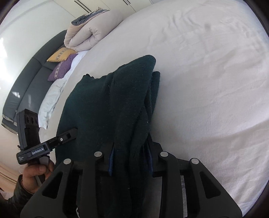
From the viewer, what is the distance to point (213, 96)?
0.09 m

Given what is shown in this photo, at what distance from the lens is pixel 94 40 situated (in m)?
0.93

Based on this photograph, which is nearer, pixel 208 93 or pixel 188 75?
pixel 208 93

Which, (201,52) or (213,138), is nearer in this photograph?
(213,138)

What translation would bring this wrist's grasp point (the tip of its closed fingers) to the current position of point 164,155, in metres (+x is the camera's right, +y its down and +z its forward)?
(0.024, 0.000, -0.054)

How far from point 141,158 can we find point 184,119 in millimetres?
58

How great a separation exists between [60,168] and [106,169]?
0.124ft

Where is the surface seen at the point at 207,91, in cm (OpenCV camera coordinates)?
(8.3, -2.1, 9.4)

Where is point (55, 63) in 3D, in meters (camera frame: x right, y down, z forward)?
(-1.170, -0.708, 1.128)

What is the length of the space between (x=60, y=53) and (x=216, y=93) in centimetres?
167.6

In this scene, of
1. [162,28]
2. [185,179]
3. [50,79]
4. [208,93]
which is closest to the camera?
[185,179]

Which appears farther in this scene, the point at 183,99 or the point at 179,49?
the point at 179,49

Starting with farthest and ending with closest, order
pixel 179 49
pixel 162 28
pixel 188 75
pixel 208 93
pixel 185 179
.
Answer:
pixel 162 28 > pixel 179 49 > pixel 188 75 > pixel 208 93 > pixel 185 179

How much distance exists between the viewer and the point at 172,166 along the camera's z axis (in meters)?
0.06

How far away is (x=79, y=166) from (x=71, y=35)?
1.50 meters

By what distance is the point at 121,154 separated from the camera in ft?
0.29

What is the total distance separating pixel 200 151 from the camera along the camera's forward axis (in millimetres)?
73

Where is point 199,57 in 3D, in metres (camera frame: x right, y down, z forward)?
(0.101, -0.079, 0.119)

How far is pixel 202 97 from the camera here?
95mm

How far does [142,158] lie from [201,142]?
0.06 meters

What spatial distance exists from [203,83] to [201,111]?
0.04m

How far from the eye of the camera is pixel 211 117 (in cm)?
8.1

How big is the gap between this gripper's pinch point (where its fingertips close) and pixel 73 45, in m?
1.56

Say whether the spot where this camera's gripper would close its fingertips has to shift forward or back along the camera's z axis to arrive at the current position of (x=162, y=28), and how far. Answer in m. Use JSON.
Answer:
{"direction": "forward", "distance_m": 0.104}

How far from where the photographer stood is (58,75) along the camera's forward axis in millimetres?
996

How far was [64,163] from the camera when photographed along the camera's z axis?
0.203 feet

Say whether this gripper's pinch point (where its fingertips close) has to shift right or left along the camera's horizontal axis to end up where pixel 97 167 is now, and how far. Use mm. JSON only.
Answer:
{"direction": "left", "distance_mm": 28}
